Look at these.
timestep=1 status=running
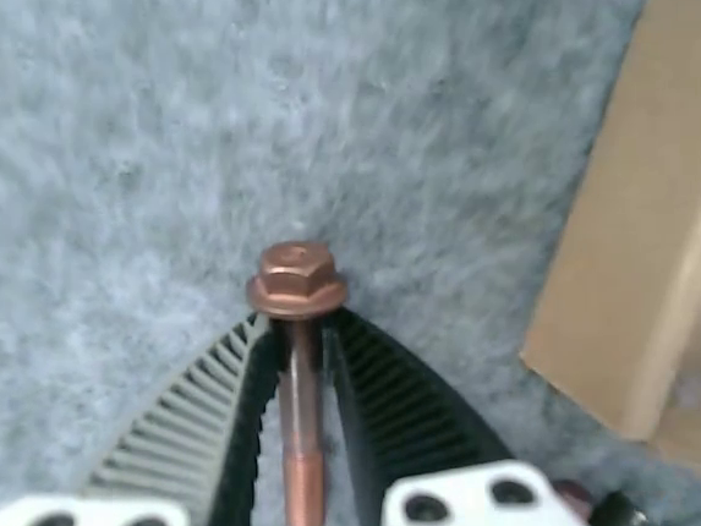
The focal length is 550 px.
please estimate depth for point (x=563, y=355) 0.113 m.
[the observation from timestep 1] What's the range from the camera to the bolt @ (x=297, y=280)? 0.104 m.
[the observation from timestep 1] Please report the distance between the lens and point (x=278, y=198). 0.115 m.
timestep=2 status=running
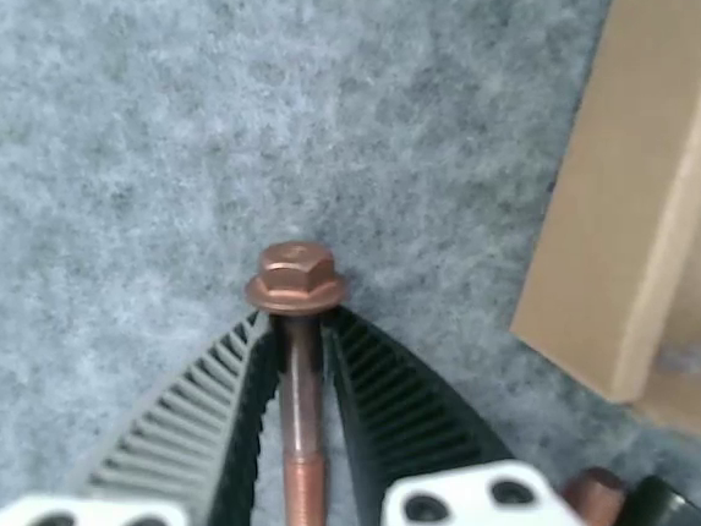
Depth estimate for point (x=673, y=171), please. 0.090 m.
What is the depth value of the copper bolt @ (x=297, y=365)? 0.116 m.
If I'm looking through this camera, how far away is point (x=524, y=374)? 0.128 m.
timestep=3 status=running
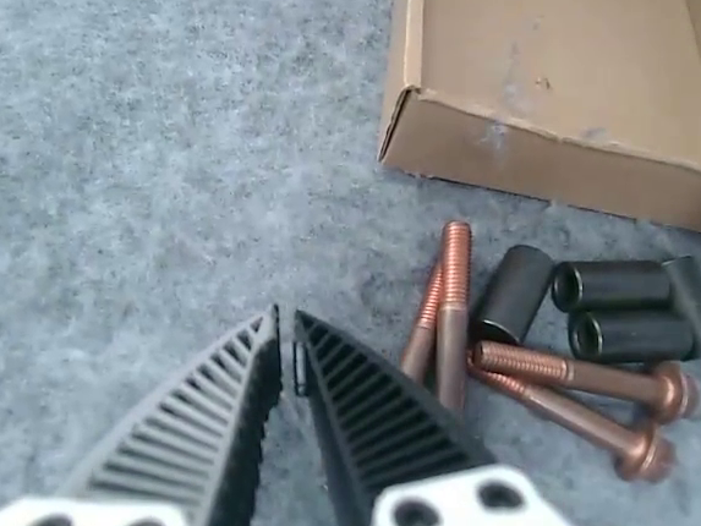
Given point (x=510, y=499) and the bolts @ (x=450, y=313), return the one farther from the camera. The bolts @ (x=450, y=313).
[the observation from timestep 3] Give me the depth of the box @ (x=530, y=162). 0.169 m.
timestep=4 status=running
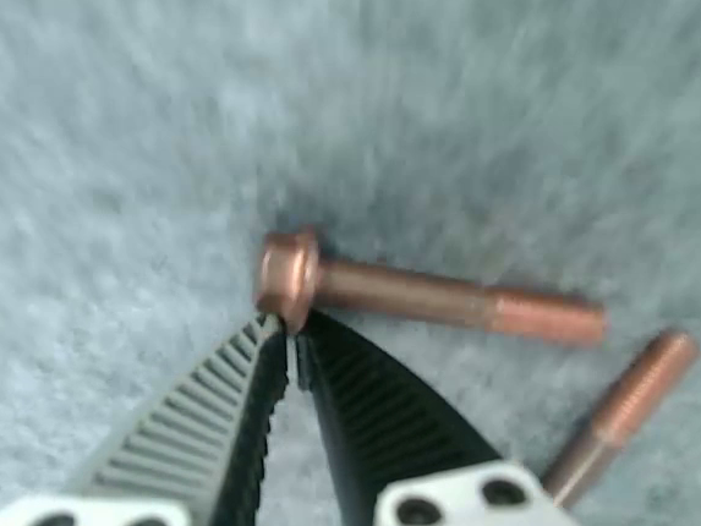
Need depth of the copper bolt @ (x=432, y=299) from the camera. 0.108 m.
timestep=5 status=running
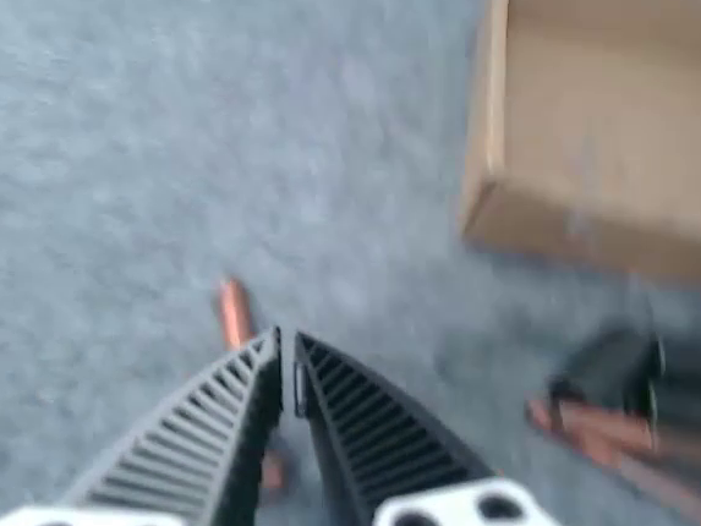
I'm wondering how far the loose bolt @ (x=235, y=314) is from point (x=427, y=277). 0.066 m.
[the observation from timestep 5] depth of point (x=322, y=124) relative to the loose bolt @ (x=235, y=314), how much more 0.043 m.
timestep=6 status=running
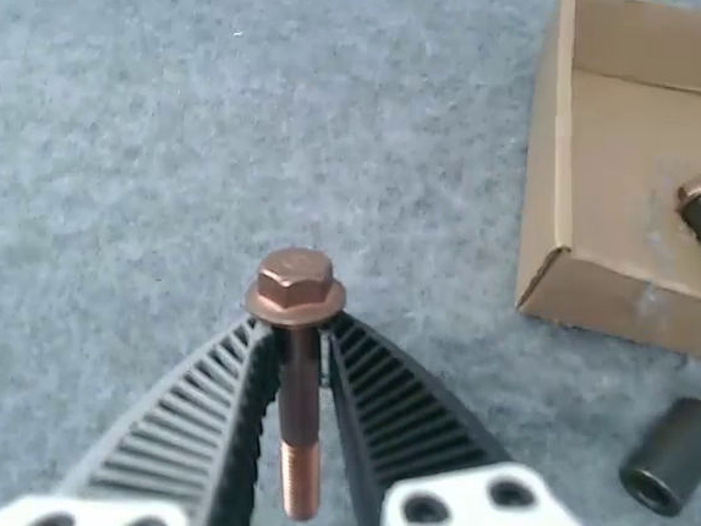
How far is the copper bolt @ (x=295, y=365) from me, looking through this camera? 0.114 m.
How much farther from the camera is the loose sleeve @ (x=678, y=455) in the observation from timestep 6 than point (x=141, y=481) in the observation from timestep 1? 0.075 m.
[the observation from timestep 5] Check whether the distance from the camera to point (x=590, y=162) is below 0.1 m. No.
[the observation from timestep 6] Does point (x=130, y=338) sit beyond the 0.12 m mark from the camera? Yes.
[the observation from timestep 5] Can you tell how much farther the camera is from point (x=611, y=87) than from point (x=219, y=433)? 0.146 m.
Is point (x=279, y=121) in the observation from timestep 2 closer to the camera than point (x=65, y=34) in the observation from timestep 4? No.
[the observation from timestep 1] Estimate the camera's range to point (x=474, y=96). 0.119 m.
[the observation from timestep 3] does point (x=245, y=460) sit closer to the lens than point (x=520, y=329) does Yes.
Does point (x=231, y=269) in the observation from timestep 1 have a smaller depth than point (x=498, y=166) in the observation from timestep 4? No.
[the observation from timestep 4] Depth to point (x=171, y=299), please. 0.110 m.
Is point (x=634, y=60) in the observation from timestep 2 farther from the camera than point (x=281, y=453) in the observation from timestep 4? No.
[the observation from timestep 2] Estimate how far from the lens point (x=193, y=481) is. 0.079 m.
